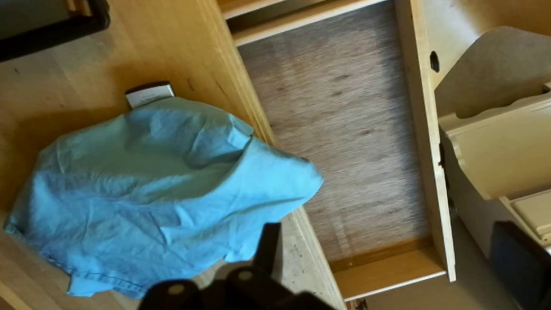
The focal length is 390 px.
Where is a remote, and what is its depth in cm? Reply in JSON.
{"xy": [151, 94], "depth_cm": 43.0}
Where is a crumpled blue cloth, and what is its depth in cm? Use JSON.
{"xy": [159, 187], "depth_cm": 43.8}
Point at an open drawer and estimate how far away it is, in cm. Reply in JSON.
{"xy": [339, 125], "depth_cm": 62.5}
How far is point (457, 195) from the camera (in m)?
1.23
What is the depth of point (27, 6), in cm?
39.7
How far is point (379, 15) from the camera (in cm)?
54.0
